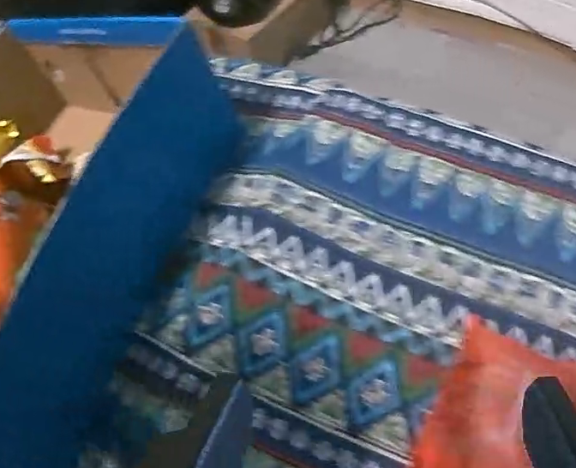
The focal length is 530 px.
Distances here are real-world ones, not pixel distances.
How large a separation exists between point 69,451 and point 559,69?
889mm

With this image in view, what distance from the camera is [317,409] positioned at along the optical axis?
0.285 m

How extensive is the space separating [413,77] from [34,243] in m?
0.762

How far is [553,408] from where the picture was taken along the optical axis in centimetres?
8.8

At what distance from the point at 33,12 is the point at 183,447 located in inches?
30.72

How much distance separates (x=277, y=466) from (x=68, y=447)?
133mm

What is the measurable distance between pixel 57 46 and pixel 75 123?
87mm

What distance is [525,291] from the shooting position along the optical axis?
0.287 meters

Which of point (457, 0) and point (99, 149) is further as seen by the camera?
point (457, 0)

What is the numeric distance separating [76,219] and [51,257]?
25 millimetres

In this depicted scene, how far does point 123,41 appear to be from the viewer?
345 millimetres

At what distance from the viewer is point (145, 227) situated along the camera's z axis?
12.63 inches

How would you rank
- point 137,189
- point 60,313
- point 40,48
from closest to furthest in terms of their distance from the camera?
point 60,313
point 137,189
point 40,48

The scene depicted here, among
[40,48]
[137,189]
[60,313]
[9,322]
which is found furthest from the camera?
[40,48]

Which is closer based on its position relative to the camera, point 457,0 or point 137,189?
point 137,189

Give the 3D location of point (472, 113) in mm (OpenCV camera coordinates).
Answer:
(294, -199, 808)

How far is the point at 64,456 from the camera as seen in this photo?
288 mm

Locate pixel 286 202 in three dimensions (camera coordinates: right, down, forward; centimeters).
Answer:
(-0.1, -2.0, 33.4)

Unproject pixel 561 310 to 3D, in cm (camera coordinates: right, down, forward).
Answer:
(15.8, 4.5, 27.6)

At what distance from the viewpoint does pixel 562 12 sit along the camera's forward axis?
28.85 inches

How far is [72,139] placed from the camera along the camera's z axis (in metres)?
0.456

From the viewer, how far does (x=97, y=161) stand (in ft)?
0.877

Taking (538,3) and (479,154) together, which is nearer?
(479,154)
